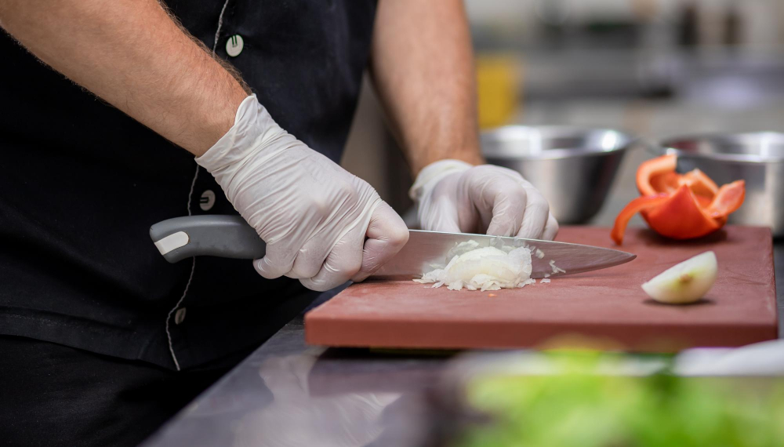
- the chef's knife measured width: 40 mm.
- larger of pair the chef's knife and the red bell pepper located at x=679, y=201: The chef's knife.
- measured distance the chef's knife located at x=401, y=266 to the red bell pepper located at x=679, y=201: 219 mm.
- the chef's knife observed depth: 727 mm.
